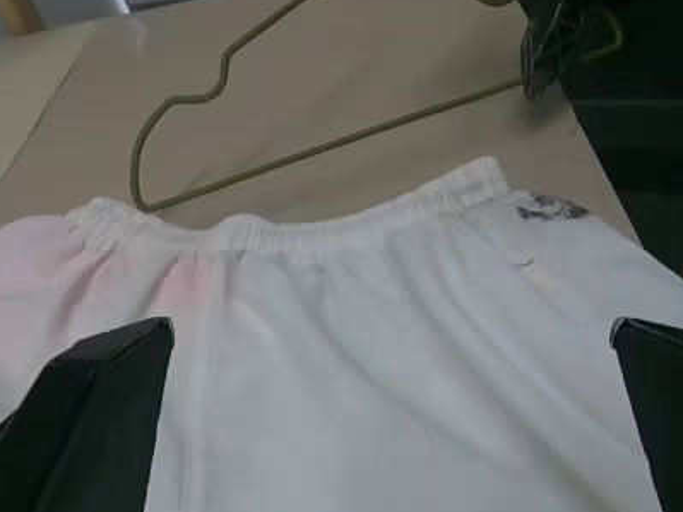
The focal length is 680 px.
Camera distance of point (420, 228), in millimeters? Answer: 318 millimeters
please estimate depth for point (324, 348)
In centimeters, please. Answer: 27.6 centimeters
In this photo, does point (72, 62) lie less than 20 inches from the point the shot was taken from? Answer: no
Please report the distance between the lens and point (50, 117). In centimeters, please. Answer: 54.1 centimeters
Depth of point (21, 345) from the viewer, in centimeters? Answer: 29.9 centimeters
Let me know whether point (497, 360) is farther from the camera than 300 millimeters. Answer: no
